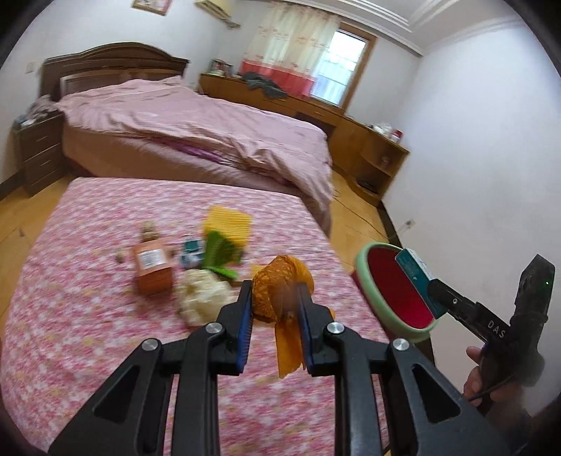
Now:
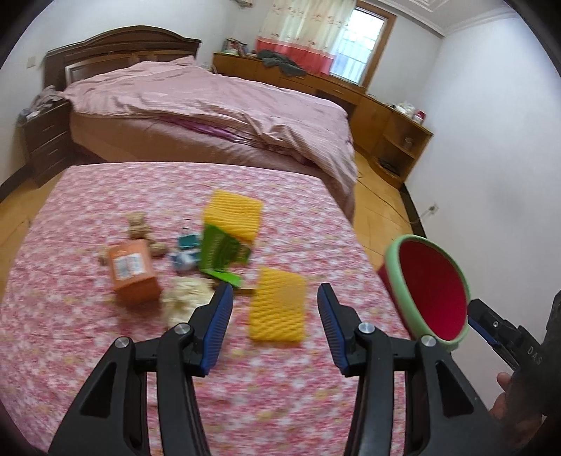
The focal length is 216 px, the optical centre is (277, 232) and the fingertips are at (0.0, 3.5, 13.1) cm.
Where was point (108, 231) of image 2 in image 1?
[121, 236]
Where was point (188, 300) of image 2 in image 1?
[199, 284]
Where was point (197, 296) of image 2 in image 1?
[208, 281]
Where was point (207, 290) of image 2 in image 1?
[214, 279]
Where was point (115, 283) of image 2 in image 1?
[137, 273]
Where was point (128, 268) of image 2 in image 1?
[151, 260]
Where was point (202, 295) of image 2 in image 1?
[211, 282]
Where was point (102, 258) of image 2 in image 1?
[119, 257]
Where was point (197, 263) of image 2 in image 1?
[202, 262]
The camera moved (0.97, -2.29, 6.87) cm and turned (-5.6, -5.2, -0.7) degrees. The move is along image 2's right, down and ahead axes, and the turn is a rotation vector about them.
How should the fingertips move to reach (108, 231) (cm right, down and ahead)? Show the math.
In image 1: (121, 236)
Lens distortion: too large to triangulate
Depth ≈ 22.3 cm
Right of the camera ≈ -22.6 cm
Down from the camera ≈ 0.0 cm
Offset = (right, down, depth) - fingertips = (-22.6, 0.0, 22.3) - (0.0, 3.5, 13.1) = (-22.6, -3.5, 9.2) cm
Between the fingers? no
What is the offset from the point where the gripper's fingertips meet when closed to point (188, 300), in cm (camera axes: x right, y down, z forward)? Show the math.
In image 1: (199, 284)
Lens distortion: significant, but it mostly cancels in the depth
Corrected for the turn = (199, 284) rotated by (5.6, 5.2, 0.7) degrees = (221, 260)
Shift in y = 260 - 300 = -40 px
Pixels from centre = 260 - 232 = 28 px
Depth = (focal length × move down - pixels from centre × move ahead) / shift = (216 × (-2.29) - 28 × 6.87) / (-40) = (-494.64 - 192.36) / (-40) = -687 / (-40) = 17.2 cm
Right of the camera ≈ -7.9 cm
Down from the camera ≈ 6.1 cm
Offset = (right, down, depth) - fingertips = (-7.9, 6.1, 17.2) - (0.0, 3.5, 13.1) = (-7.9, 2.6, 4.1) cm
Between the fingers? no
